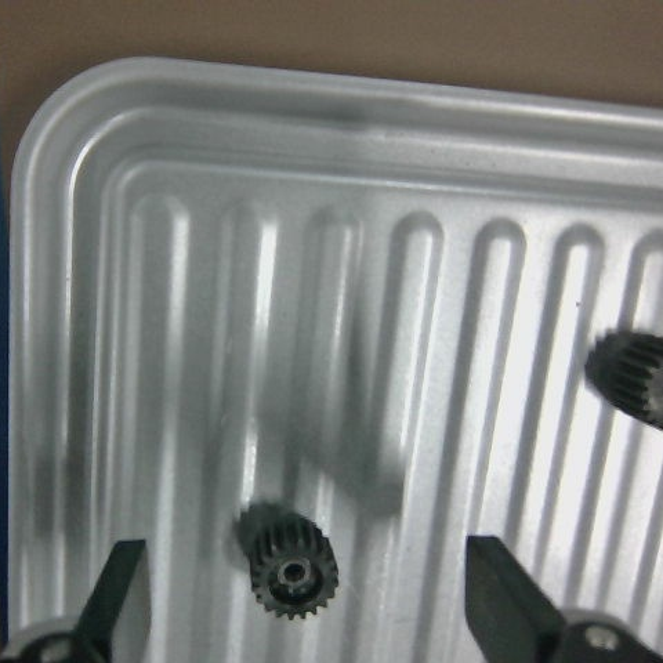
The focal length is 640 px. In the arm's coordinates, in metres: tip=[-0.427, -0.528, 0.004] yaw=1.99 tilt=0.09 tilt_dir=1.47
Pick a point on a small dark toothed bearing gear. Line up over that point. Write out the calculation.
Small dark toothed bearing gear: at (642, 372)
Going straight down, the gripper lands at: (305, 567)
Gap right in the picture ≈ 0.079 m
Gap up in the picture ≈ 0.049 m
Picture right, in the arm's axes = (cos(yaw), sin(yaw)) = (cos(1.99), sin(1.99)) = (-0.407, 0.913)
Picture up, in the arm's axes = (-sin(yaw), cos(yaw)) = (-0.913, -0.407)
Move = gap right · picture right + gap up · picture up = 0.079 · (-0.407, 0.913) + 0.049 · (-0.913, -0.407) = (-0.077, 0.052) m
New position = tip + move = (-0.427, -0.528) + (-0.077, 0.052) = (-0.504, -0.476) m
Distance to move = √((-0.077)² + 0.052²) = 0.093 m
Lined up already (within 0.02 m)? 0.093 ≥ 0.02, so no
